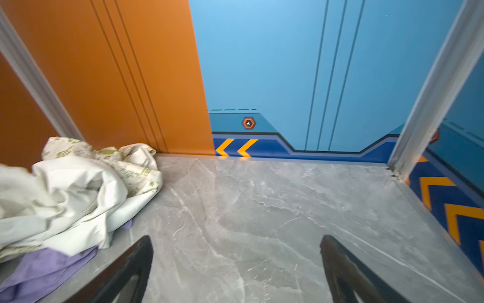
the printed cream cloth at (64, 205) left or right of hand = Left.
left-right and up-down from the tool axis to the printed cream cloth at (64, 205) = Left: 33.2 cm, down: 15.8 cm.
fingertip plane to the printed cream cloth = 18.9 cm.
